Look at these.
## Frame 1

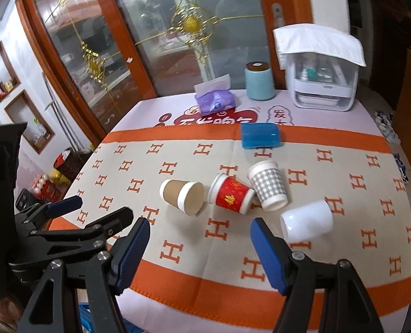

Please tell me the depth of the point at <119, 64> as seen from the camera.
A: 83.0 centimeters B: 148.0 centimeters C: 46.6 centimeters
B
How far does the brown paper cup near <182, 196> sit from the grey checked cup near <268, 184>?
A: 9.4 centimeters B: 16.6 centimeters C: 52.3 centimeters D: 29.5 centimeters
B
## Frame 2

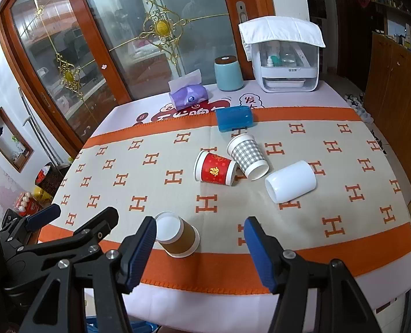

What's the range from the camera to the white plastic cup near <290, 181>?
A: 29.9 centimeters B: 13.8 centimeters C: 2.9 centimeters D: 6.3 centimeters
A
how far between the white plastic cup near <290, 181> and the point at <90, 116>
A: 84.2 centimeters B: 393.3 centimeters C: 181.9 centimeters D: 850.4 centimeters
C
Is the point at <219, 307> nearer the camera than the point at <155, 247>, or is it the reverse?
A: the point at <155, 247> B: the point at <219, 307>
B
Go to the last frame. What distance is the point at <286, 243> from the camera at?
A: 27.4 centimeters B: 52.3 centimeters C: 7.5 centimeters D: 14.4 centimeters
A
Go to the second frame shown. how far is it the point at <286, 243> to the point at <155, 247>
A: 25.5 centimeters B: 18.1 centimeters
A
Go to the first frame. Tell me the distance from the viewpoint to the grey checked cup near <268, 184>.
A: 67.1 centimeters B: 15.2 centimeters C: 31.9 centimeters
C
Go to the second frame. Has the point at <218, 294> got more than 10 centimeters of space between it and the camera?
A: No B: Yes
B
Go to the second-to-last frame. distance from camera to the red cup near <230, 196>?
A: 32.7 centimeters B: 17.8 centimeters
A
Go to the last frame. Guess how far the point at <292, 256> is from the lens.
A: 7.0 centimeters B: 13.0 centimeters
A
